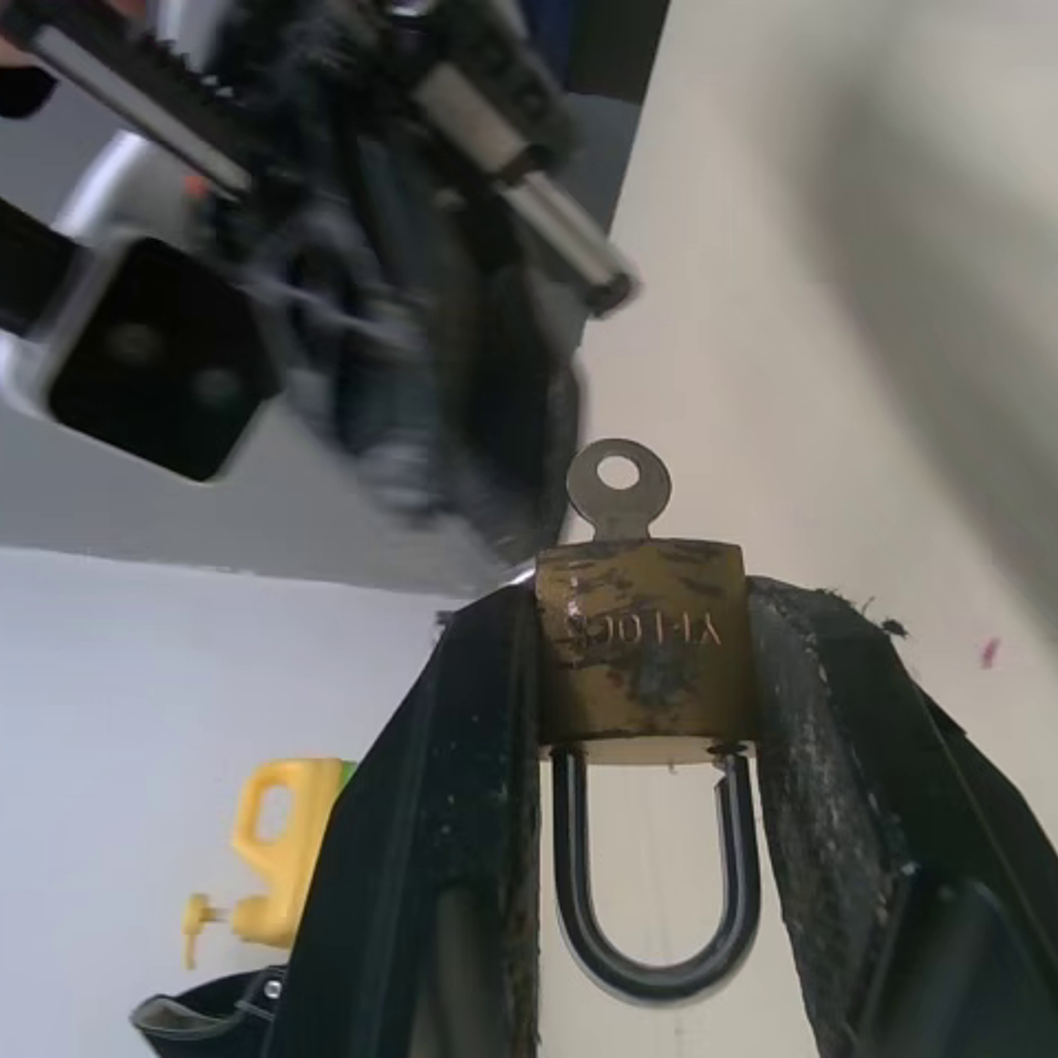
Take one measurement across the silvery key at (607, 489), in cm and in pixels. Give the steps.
Real size ≈ 1.3 cm
Edges: (569, 489), (671, 489)
Size in the image = 671 − 569 = 102 px
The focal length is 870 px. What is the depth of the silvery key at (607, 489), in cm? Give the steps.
Depth = focal length × real size ÷ size in the image = 870 × 1.3 ÷ 102 = 11.1 cm
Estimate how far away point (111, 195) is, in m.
0.158
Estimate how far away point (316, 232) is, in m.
0.118
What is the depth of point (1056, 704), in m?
0.152
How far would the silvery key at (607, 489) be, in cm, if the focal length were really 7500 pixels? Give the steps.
Depth = focal length × real size ÷ size in the image = 7500 × 1.3 ÷ 102 = 95.6 cm
